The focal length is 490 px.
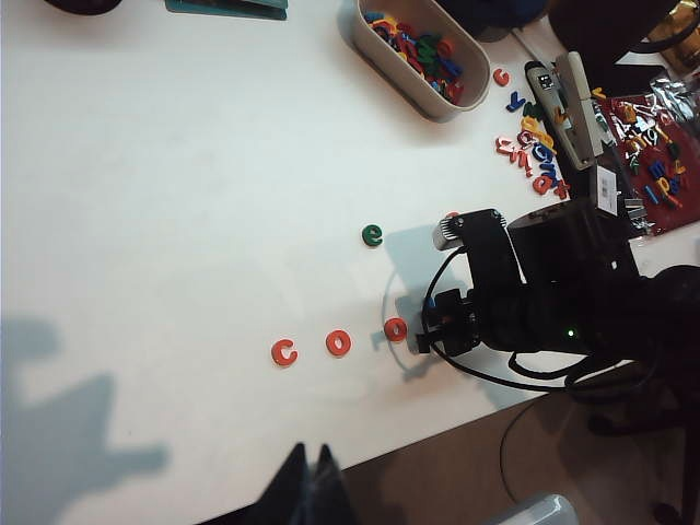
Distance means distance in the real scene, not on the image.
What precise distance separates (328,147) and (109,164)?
0.215m

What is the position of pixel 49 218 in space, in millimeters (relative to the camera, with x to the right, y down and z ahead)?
(-252, -37, 407)

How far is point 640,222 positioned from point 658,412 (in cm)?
126.7

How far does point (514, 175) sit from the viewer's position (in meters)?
0.653

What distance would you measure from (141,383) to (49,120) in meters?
0.237

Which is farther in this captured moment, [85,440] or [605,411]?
[605,411]

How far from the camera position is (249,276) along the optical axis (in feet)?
1.526

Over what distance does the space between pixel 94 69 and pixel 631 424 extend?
1831mm

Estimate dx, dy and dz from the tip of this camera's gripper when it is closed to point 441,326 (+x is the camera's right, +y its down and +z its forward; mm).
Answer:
(82, 18, 345)

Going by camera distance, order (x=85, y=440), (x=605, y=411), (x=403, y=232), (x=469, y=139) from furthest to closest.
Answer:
(x=605, y=411), (x=469, y=139), (x=403, y=232), (x=85, y=440)

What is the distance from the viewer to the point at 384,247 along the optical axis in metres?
0.537

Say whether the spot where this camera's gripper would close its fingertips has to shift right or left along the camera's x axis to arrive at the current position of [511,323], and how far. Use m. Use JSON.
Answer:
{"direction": "right", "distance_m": 0.132}

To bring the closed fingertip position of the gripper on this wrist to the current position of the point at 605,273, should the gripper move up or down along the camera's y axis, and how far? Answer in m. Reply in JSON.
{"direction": "up", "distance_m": 0.031}

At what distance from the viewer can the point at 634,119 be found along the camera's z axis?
30.89 inches

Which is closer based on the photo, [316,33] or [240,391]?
[240,391]

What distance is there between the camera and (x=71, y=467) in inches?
14.55

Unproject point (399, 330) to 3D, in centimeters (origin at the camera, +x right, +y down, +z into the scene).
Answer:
(4.2, 7.0, 51.7)

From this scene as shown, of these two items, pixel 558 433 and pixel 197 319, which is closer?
pixel 197 319

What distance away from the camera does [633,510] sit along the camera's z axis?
1.669 meters

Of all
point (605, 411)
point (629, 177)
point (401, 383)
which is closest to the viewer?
point (401, 383)

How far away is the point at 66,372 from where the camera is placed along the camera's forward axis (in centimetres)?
38.4

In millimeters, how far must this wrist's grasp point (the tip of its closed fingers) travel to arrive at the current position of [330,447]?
386

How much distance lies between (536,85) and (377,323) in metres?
0.435

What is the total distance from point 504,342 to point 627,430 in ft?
5.036

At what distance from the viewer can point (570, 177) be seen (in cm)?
69.3

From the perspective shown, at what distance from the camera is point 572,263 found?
0.337 meters

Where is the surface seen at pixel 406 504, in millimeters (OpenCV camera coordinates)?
(126, 646, 1338)
